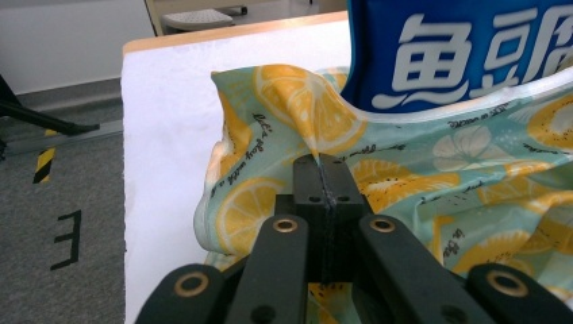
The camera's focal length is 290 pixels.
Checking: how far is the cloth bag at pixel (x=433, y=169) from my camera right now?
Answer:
14.2 cm.
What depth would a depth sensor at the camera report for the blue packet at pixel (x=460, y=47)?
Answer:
12.4 cm.
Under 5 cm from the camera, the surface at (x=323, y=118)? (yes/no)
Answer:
No.
